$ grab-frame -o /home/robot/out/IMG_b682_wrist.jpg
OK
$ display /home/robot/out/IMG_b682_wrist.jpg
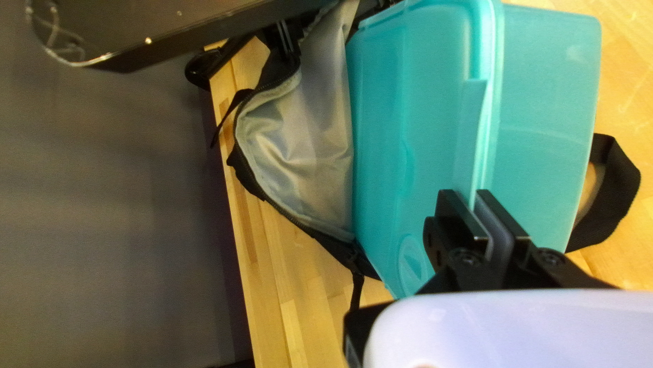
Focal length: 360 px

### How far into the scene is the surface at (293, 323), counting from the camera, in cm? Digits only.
49.4

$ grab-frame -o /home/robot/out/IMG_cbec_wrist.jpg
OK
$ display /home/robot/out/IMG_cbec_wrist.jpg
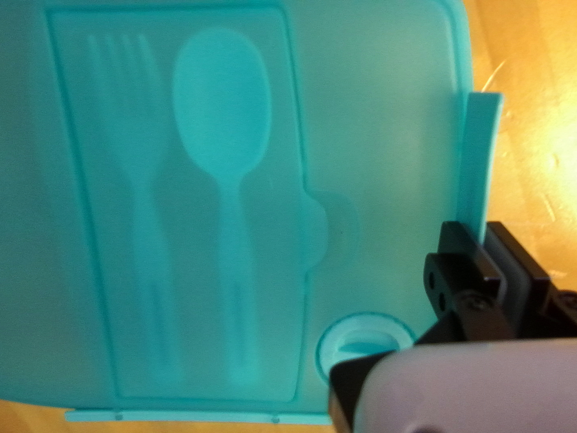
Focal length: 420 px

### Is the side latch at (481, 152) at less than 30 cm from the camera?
yes

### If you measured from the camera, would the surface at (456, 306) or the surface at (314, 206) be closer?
surface at (456, 306)

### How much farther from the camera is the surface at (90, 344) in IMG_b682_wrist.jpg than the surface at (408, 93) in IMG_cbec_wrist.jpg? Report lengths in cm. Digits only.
34.5

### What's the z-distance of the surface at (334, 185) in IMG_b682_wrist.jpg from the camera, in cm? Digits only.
29.5

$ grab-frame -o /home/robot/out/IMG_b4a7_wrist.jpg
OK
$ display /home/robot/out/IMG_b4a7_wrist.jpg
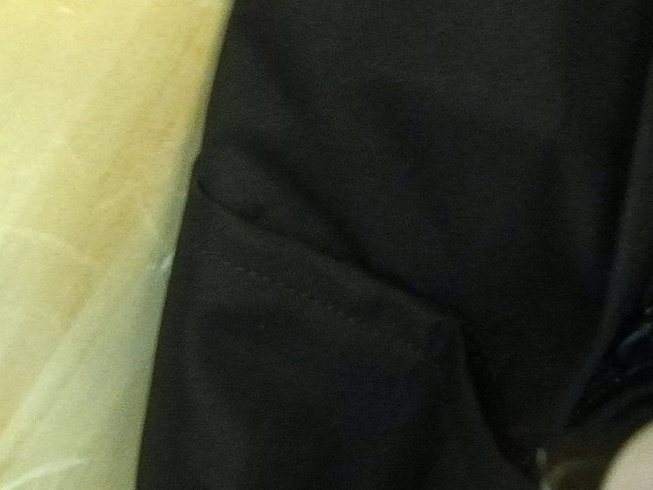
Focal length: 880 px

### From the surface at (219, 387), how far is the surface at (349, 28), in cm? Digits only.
9.7

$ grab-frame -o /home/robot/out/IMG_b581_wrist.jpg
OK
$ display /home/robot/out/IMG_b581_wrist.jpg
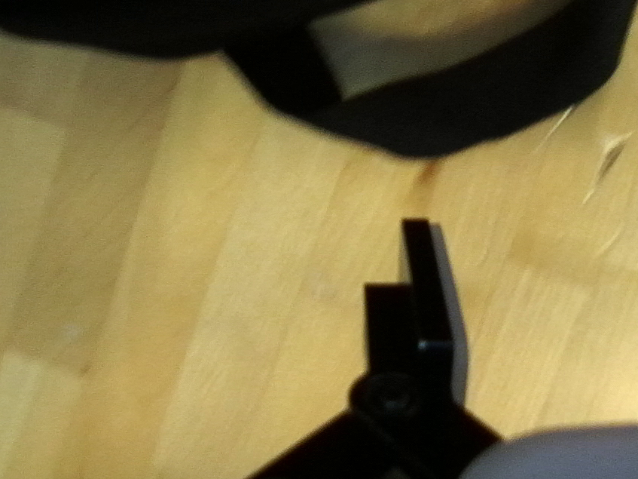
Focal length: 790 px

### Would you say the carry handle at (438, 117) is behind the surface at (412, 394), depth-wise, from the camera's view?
yes

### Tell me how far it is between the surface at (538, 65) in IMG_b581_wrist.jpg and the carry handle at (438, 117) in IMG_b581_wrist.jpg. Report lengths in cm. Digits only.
3.2

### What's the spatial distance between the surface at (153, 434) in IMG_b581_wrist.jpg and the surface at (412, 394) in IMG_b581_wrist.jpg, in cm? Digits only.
17.5

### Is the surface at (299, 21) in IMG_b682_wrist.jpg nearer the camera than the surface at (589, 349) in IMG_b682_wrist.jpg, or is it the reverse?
surface at (589, 349) in IMG_b682_wrist.jpg

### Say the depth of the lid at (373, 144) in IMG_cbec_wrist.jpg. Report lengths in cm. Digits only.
16.3

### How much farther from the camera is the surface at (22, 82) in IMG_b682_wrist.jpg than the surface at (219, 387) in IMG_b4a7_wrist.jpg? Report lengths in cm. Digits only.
30.8

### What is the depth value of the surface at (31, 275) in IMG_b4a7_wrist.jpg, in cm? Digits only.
23.7

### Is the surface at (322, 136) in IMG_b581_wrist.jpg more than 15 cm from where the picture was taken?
yes

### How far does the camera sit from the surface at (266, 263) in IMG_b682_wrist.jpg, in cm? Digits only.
53.8

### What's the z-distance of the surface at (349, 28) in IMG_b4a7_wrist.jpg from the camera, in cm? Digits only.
20.4

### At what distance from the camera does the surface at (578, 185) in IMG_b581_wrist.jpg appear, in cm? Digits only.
23.5

